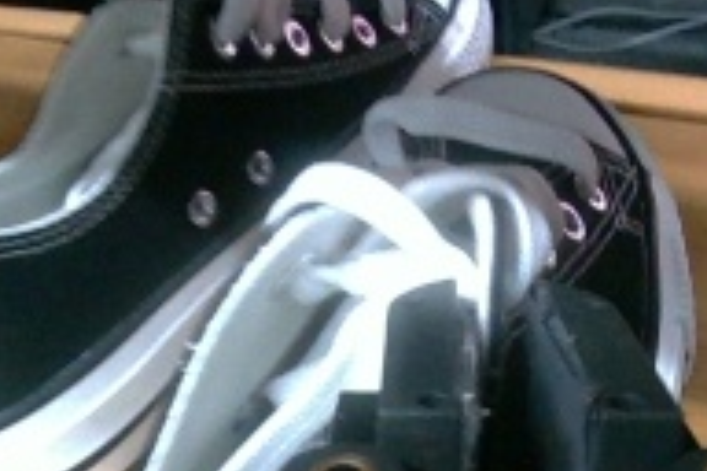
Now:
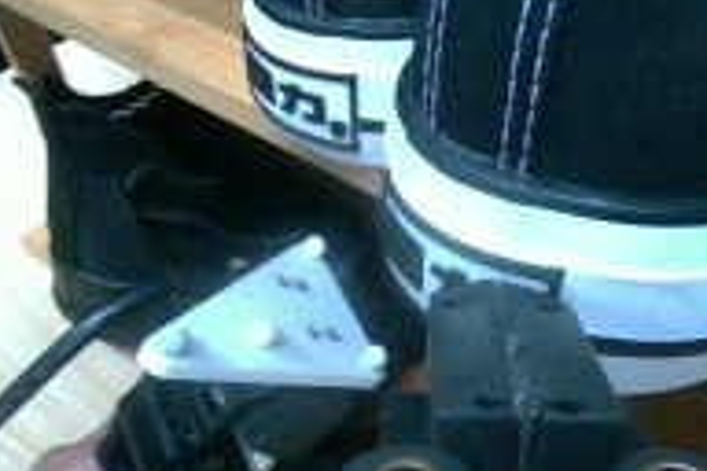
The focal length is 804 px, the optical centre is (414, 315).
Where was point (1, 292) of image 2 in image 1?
out of view
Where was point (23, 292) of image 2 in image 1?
out of view
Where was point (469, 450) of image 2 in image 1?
on the gripper
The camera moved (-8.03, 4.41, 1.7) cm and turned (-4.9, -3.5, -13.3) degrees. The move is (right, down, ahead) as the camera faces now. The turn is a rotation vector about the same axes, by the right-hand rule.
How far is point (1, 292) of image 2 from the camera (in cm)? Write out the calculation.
In image 1: out of view, so can't triangulate
Depth by eye ≈ 42.1 cm
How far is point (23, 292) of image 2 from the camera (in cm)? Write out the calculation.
In image 1: out of view, so can't triangulate
Depth by eye ≈ 42.1 cm
